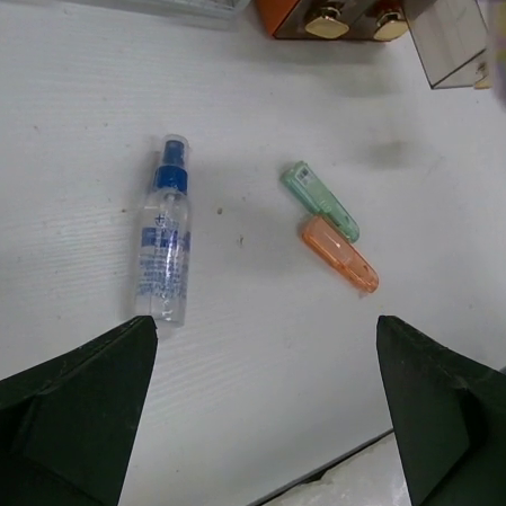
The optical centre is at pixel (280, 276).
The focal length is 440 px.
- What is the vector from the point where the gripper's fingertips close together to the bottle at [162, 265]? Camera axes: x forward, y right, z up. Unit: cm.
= (12.9, -6.8, 2.3)
